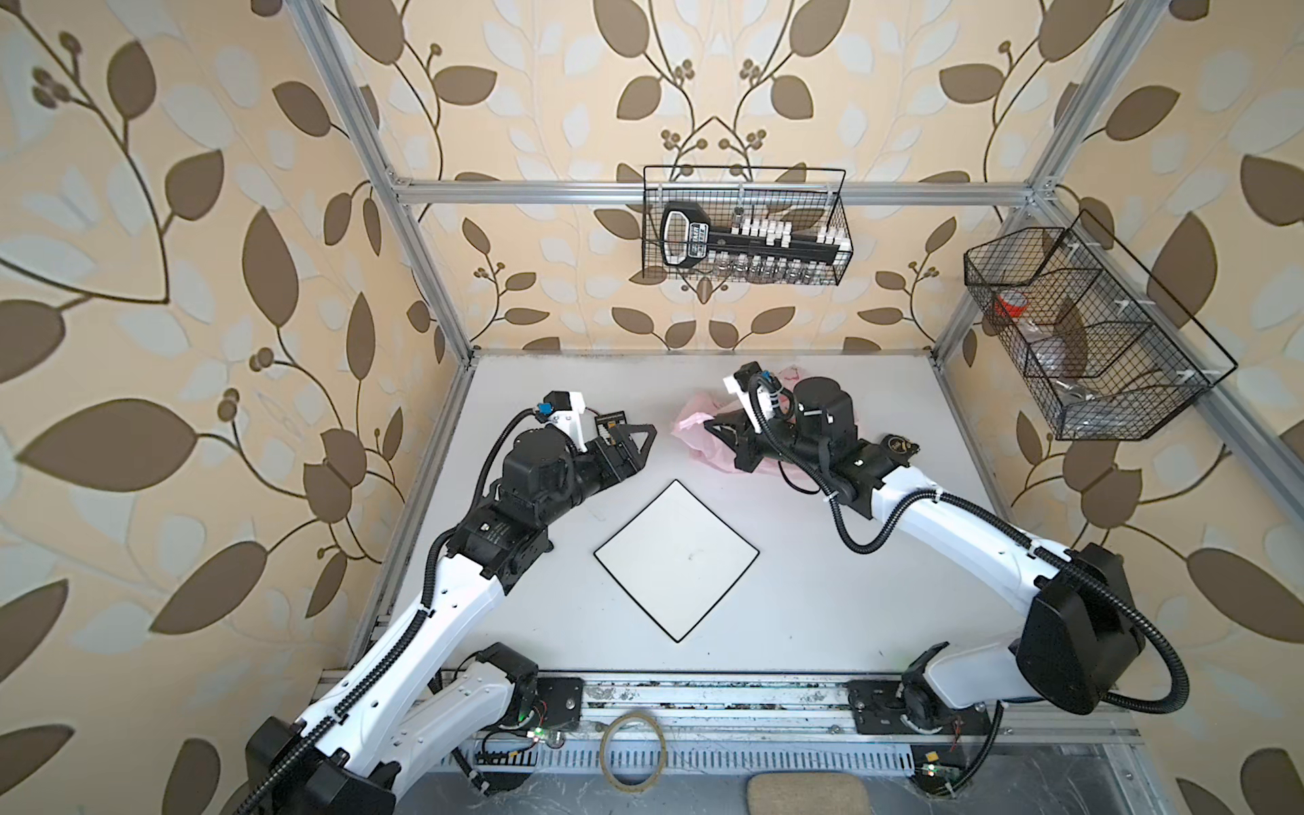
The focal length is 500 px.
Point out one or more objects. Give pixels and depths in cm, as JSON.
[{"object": "black wire side basket", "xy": [1106, 352], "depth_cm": 74.3}, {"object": "black wire back basket", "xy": [709, 226], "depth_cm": 84.0}]
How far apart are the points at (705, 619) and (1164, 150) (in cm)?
96.5
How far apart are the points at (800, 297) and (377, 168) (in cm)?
87.3
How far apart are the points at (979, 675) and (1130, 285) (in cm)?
61.4
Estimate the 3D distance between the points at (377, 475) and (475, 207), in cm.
54.5
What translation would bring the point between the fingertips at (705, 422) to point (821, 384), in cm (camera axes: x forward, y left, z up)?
-14.5, -13.7, 5.4
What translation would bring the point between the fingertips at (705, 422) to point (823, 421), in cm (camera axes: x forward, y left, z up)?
-16.9, -13.2, 0.8
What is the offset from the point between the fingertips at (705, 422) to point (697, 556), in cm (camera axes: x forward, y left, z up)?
12.5, 0.6, -24.5
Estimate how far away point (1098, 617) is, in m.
0.457
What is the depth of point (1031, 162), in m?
0.901
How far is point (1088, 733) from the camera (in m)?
0.743
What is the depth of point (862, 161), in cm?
90.2
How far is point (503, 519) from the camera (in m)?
0.547
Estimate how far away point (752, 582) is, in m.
0.879
